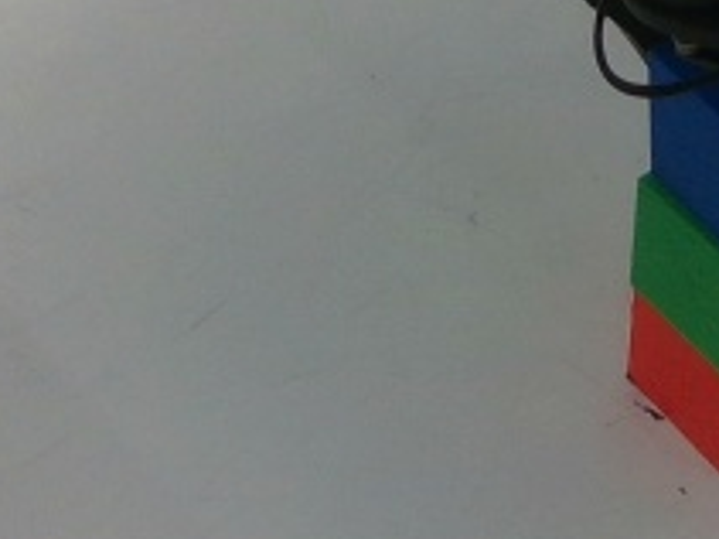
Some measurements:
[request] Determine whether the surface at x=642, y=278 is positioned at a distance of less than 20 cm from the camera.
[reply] Nope
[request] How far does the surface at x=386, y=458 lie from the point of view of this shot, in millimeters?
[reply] 501 mm
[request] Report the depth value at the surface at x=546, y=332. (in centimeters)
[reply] 52.4 cm
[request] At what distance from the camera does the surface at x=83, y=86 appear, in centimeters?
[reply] 61.2 cm
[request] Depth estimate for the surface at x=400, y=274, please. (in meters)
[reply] 0.545 m
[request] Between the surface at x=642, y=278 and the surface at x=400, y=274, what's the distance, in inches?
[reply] 4.3 in
